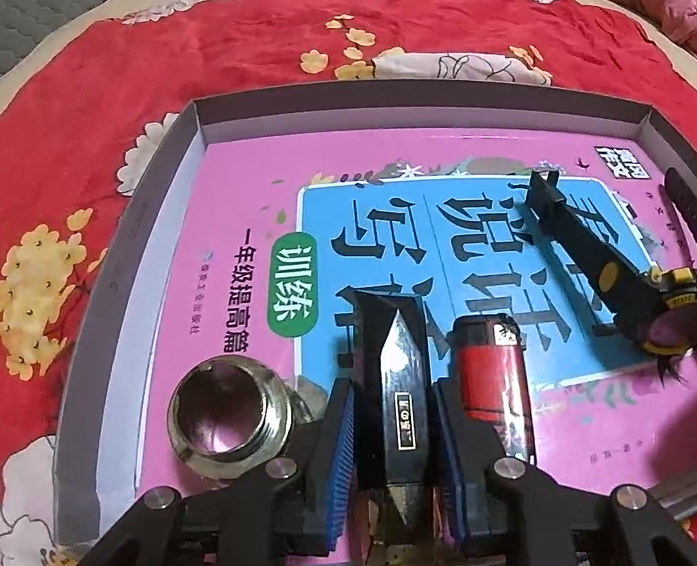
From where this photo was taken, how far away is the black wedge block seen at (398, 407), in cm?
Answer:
10cm
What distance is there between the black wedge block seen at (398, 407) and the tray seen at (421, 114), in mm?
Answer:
175mm
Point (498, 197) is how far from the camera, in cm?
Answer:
18cm
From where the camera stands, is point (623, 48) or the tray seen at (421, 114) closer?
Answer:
The tray seen at (421, 114)
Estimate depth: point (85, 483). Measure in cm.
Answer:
10cm
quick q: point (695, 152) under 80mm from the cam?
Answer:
No
